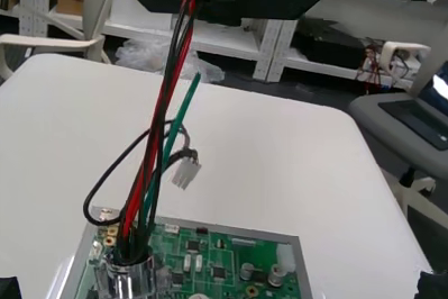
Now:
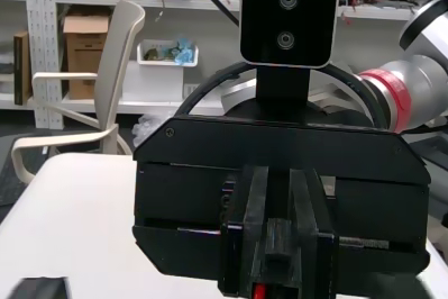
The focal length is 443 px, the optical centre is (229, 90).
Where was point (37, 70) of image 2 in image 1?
out of view
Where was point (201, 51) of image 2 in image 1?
out of view
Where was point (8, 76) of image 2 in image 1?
out of view
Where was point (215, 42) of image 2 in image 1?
out of view
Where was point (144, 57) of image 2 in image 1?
out of view
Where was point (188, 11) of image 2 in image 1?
out of view
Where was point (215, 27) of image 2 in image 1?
out of view
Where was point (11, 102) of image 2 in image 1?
out of view
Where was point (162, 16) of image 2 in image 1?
out of view
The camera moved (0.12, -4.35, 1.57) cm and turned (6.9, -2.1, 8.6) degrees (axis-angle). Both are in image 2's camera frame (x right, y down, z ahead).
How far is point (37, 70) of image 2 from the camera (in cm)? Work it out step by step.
In image 1: out of view, so can't triangulate
Depth ≈ 247.4 cm
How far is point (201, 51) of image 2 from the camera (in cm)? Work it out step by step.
In image 1: out of view, so can't triangulate
Depth ≈ 282.8 cm
